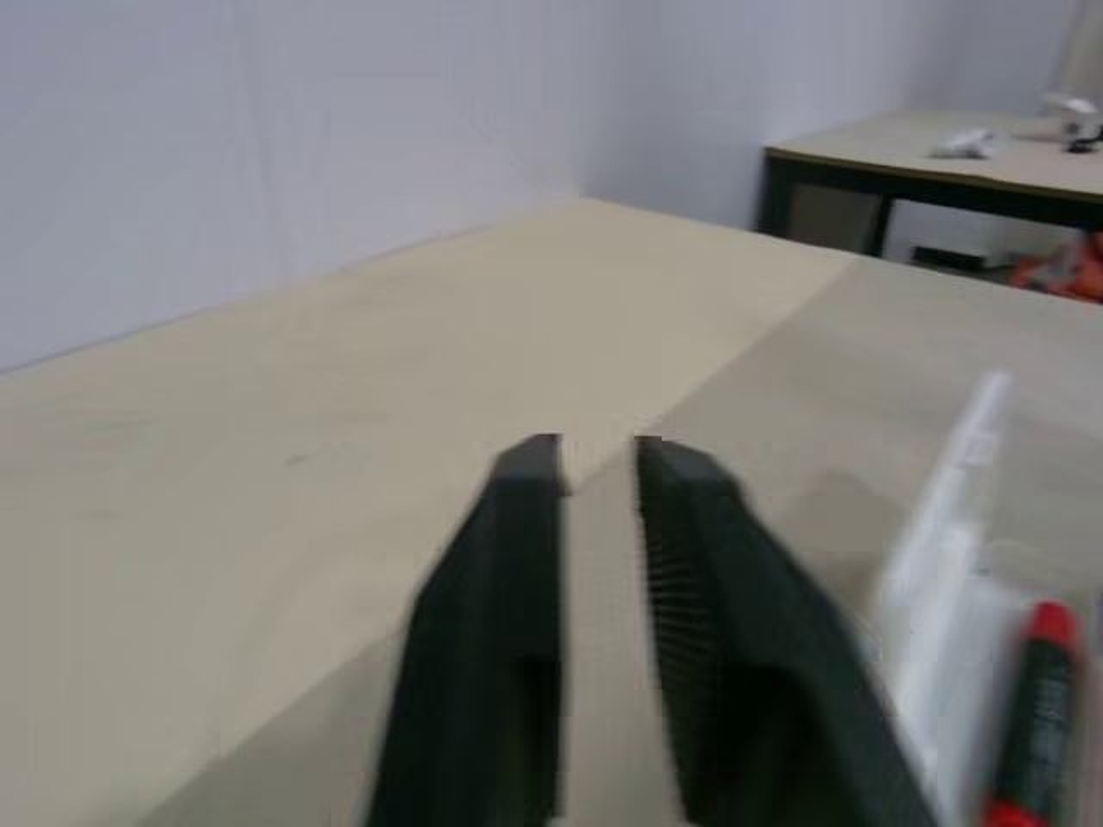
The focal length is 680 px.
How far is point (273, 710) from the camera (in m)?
0.241
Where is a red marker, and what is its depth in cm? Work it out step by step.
Pixel: (1036, 736)
Endpoints: (1011, 712), (1070, 726)
Size in pixels = √((1070 - 1011)² + (726 - 712)²) = 61 px
True size ≈ 2.0 cm
Depth = focal length · true size / size in pixels = 680 · 2.0 / 61 = 22.3 cm
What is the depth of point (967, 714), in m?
0.250
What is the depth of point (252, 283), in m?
0.580
